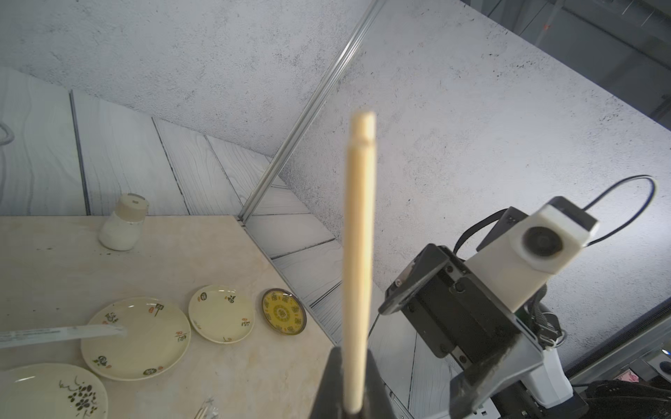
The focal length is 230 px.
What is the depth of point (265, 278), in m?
0.752
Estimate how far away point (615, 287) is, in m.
0.543
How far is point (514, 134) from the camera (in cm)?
60.6
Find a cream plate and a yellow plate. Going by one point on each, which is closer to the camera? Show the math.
Cream plate: at (129, 358), depth ≈ 38.8 cm
Yellow plate: at (283, 309), depth ≈ 69.4 cm
Compare the depths: 38.8 < 69.4
Closer: cream plate
